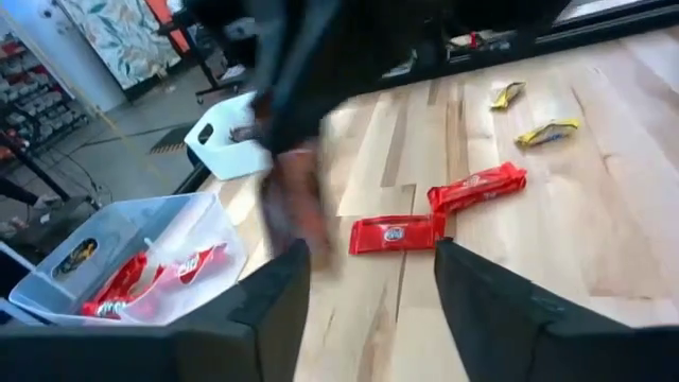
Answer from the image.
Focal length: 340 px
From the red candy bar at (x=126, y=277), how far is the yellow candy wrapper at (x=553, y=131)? 50.1 centimetres.
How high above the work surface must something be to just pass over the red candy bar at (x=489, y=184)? 1.8 centimetres.
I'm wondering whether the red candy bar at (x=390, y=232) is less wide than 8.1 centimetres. Yes.
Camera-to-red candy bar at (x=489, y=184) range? 32.7 centimetres.
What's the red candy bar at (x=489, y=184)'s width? 2.7 centimetres.
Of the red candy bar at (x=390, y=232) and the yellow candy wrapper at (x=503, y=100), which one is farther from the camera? The yellow candy wrapper.
